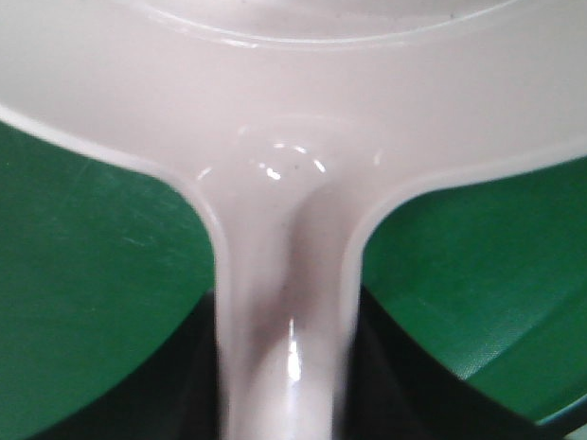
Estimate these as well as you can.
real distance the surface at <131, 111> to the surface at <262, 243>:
4.3cm
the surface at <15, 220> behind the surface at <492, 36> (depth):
7.8cm
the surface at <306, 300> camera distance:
11.1cm
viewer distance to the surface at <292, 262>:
10.4cm
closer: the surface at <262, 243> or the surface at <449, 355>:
The surface at <262, 243>
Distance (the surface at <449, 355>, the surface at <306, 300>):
11.4cm
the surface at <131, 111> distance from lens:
10.7cm
